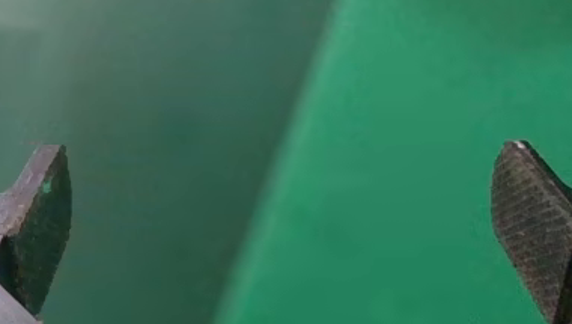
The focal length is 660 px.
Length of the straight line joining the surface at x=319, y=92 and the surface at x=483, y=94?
About 9.1 centimetres.

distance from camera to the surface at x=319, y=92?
About 35.6 centimetres.

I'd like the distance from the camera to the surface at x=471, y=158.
About 30.1 centimetres.

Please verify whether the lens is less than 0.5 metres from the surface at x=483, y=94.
Yes.

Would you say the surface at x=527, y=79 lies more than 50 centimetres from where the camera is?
No.

